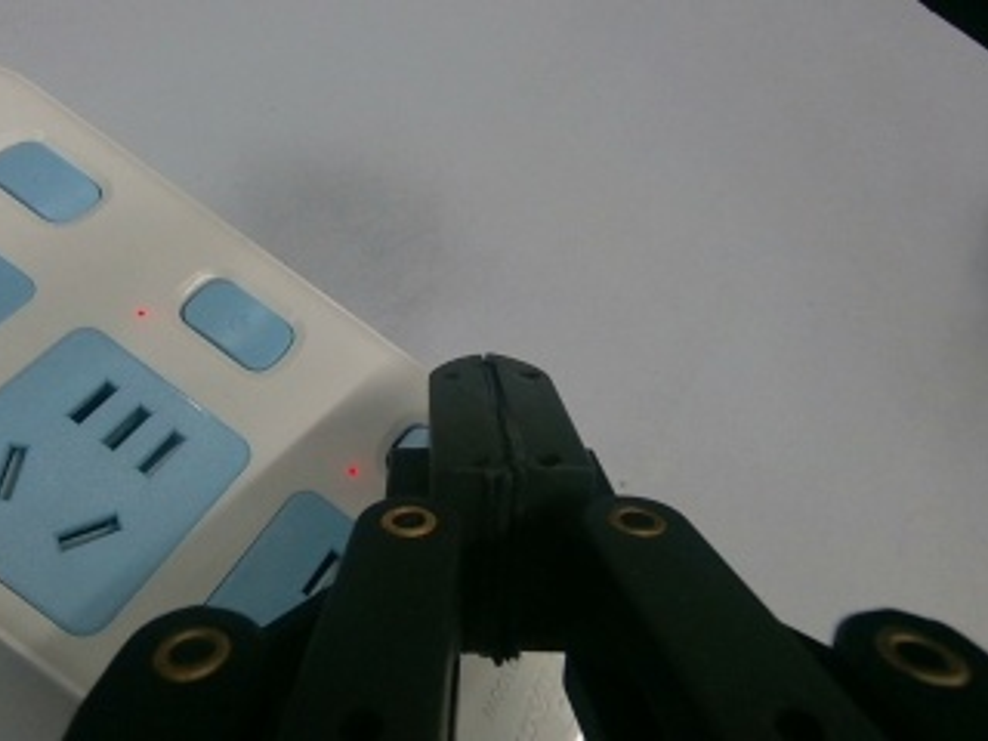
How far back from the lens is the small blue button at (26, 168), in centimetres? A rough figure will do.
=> 12 cm
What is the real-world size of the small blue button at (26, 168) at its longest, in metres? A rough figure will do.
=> 0.02 m
